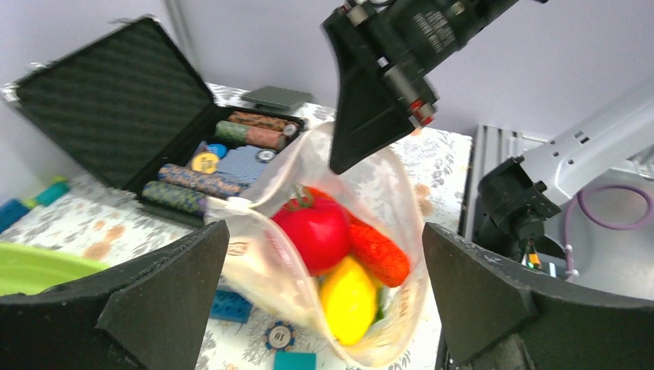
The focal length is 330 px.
The z-distance from the camera to the spot at column 486, row 355 is 4 inches.
Relative to the camera, the spot at column 483, row 135 is deeper than the spot at column 469, row 237 by 7 inches.
The Euclidean distance from the spot at column 492, row 216 to the spot at column 483, row 135 measures 13 inches.
In this image, the depth of the spot at column 133, row 133 is roughly 23 inches.
Given the spot at column 574, row 241 and the spot at column 492, row 216, the farther one from the lens is the spot at column 574, row 241.
The range from the camera to the spot at column 568, row 46 is 22 inches.
